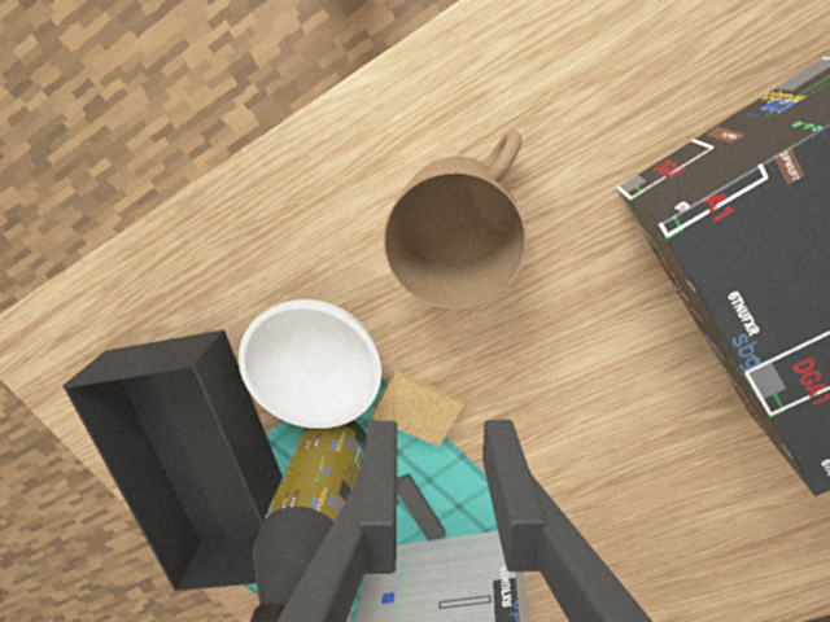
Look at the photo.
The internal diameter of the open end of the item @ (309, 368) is 4 inches.
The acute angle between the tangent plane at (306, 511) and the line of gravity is 0°.
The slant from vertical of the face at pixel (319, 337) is 90°.
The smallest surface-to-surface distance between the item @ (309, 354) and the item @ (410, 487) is 4 inches.
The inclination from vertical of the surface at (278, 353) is 56°.
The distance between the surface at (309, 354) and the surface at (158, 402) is 6 inches.
